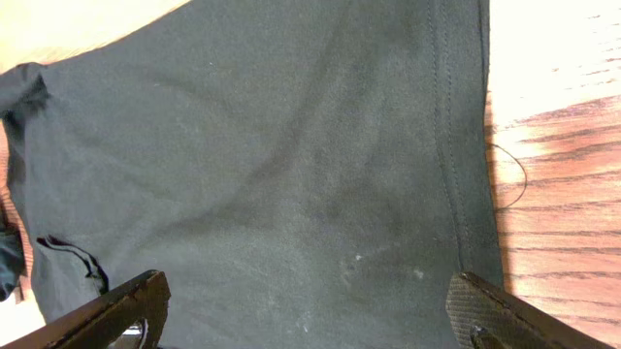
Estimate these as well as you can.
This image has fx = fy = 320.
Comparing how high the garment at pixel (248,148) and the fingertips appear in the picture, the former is higher.
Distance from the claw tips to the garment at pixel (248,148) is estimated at 13.4 centimetres.
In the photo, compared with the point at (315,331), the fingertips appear higher.
